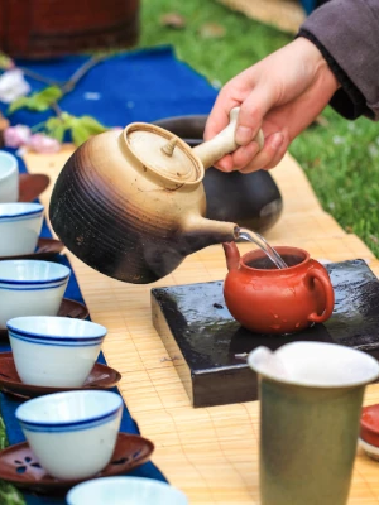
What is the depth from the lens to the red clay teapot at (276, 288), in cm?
197.4
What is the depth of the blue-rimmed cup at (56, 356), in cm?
179.2
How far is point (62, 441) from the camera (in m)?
1.531
